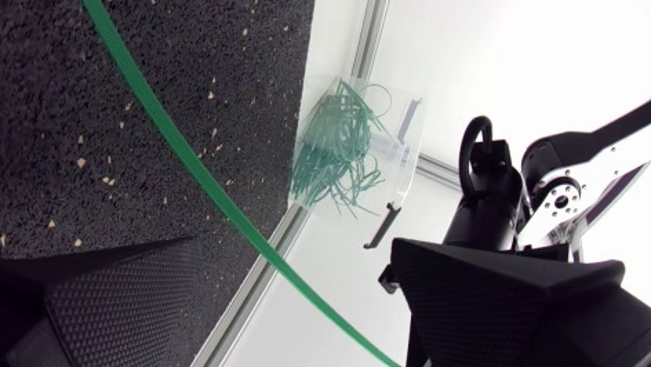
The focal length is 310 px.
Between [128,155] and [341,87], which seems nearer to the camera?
[128,155]

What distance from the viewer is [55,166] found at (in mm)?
90

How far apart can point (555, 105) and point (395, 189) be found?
0.535m

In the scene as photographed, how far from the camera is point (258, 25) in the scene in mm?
199

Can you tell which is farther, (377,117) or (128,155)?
(377,117)

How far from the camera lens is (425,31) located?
0.606 m

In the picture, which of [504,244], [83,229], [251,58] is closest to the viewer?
[83,229]

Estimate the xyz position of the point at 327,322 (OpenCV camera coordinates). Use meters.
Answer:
(0.008, 0.268, 0.566)

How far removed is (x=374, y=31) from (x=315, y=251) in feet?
1.608

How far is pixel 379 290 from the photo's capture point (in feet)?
2.052

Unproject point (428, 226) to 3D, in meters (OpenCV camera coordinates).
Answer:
(0.255, 0.109, 0.746)

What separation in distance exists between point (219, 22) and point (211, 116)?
64 mm

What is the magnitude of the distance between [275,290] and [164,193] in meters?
0.458

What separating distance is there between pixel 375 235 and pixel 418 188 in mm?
403

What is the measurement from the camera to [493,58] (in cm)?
58.7

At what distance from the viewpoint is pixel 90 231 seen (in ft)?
0.400

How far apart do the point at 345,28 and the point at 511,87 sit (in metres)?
0.422

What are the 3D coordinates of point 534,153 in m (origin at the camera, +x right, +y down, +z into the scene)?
(0.182, -0.022, 0.228)

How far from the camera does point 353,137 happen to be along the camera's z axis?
18.00 inches

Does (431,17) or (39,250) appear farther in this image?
(431,17)

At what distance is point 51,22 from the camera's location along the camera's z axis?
63 millimetres

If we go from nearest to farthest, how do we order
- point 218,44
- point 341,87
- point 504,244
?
point 218,44 < point 504,244 < point 341,87

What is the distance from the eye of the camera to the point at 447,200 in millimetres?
808
